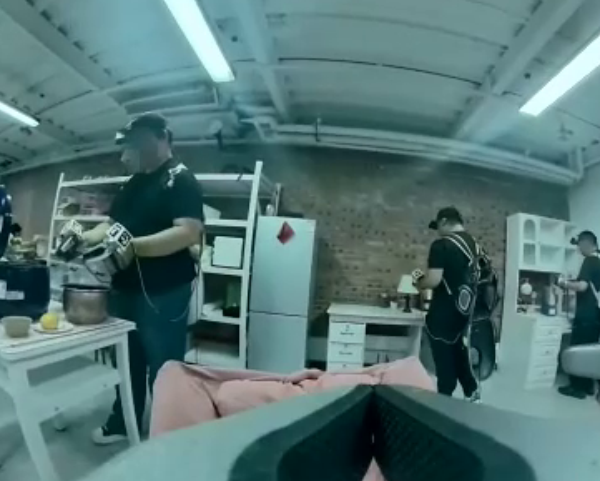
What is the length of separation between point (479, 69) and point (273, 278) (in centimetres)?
255.1

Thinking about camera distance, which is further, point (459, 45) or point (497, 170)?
point (497, 170)

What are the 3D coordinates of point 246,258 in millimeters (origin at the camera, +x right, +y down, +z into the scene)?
(-467, 156, 2243)

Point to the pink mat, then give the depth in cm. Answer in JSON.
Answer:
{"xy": [221, 391], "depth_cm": 51.5}

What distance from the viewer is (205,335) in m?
2.554

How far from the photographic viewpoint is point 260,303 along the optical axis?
2.206 meters

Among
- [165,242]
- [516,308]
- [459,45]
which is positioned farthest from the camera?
[516,308]

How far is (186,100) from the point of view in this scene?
2513mm

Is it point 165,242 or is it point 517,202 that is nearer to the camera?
point 165,242

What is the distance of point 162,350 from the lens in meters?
1.126

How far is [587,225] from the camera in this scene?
182.7cm

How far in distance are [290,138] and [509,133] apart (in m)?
2.543

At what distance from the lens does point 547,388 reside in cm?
143.6

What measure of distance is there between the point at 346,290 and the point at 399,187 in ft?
4.322

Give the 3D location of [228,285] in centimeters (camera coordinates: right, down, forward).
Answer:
(-71.5, 43.5, 251.4)

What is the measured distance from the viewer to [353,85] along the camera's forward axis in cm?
223.9

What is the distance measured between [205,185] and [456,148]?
104.61 inches

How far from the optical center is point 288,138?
2.733 metres
